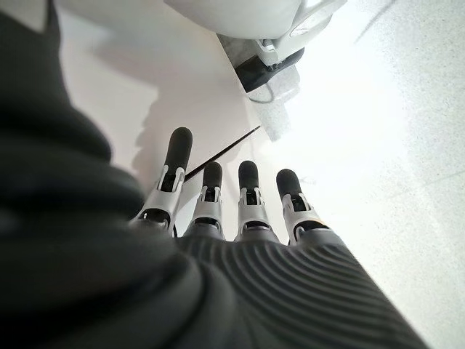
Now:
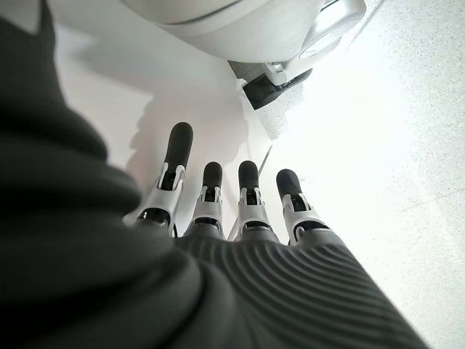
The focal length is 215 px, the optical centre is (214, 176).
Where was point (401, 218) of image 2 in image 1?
[389, 204]
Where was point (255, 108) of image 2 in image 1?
[247, 91]
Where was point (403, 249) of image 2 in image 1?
[391, 236]
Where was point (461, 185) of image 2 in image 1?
[450, 171]
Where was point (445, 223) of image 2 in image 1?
[434, 210]
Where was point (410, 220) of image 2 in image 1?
[398, 207]
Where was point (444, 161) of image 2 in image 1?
[433, 147]
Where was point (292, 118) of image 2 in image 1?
[284, 102]
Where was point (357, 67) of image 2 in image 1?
[349, 49]
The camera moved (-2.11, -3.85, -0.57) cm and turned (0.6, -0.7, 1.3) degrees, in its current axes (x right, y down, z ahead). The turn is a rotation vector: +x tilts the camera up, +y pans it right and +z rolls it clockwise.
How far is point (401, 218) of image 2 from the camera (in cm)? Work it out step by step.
Match in image 1: (389, 204)
Lens distortion: small
Corrected for the turn = (389, 204) rotated by (-0.6, 0.7, -1.3) degrees = (394, 203)
Shift in y = 203 - 218 = -15 px
Pixels from centre = 203 - 176 = 27 px
Depth = (focal length × move down - pixels from centre × move ahead) / shift = (215 × (-3.85) - 27 × (-0.57)) / (-15) = (-827.75 - (-15.39)) / (-15) = -812.36 / (-15) = 54.2 cm
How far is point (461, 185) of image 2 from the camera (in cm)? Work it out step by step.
Match in image 1: (450, 171)
Lens distortion: too large to triangulate
Estimated depth ≈ 46.7 cm
